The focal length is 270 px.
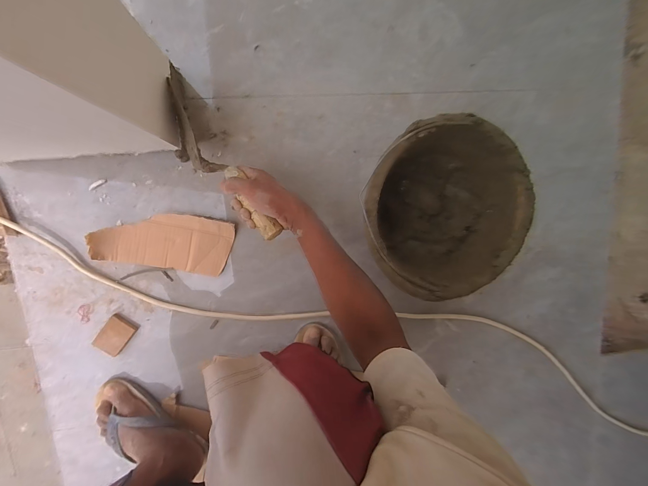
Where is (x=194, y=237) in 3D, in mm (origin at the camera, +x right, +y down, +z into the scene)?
(-241, -10, 509)

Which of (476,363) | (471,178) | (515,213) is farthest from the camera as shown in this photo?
(476,363)

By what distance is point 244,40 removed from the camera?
0.478 meters

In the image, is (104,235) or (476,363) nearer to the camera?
(104,235)

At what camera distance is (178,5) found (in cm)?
46.2

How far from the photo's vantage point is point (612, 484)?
2.301ft

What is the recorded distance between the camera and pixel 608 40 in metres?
0.544

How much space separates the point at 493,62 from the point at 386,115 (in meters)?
0.232

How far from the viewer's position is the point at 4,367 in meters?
0.606

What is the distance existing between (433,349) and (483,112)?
50.3 cm

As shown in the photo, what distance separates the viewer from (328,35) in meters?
0.492

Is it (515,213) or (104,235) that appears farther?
(104,235)

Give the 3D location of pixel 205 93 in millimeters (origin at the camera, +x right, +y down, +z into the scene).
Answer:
(-208, -263, 480)

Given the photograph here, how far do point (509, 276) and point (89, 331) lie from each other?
857 mm

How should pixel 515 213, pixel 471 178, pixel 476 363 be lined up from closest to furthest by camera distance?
pixel 515 213 → pixel 471 178 → pixel 476 363

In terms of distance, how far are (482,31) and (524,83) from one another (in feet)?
0.442

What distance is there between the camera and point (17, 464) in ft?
2.079

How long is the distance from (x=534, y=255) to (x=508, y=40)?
18.00 inches

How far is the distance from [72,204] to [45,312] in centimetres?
20.6

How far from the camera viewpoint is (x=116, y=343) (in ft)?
1.681

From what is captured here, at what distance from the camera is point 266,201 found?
38.3 centimetres

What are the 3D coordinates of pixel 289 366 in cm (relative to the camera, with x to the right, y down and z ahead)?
(-2.6, 9.2, 20.4)

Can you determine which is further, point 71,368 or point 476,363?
point 476,363
